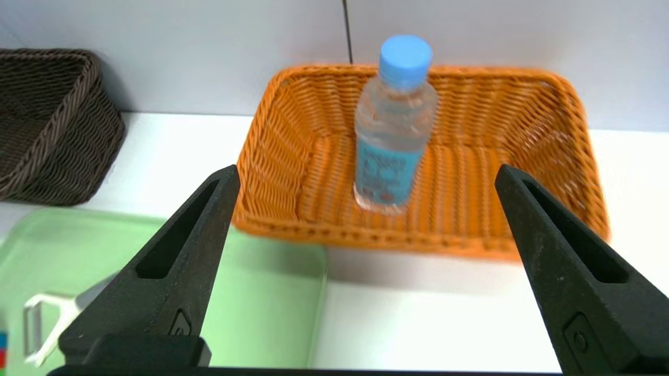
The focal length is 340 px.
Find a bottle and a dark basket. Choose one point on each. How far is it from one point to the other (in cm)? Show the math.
Bottle: at (395, 108), depth ≈ 23.3 cm
Dark basket: at (61, 123), depth ≈ 34.8 cm
Offset in the image plane ≈ 32.6 cm
Depth offset = 34.8 - 23.3 = 11.5 cm
Distance = √(offset in the image plane² + depth offset²) = √(32.6² + 11.5²) = 34.6 cm
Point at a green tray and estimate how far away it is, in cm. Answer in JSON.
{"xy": [68, 246], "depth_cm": 38.7}
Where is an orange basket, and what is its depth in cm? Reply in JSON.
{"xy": [509, 120], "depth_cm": 35.1}
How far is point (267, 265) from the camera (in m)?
0.346
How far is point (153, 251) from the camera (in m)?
0.081
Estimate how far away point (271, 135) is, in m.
0.341
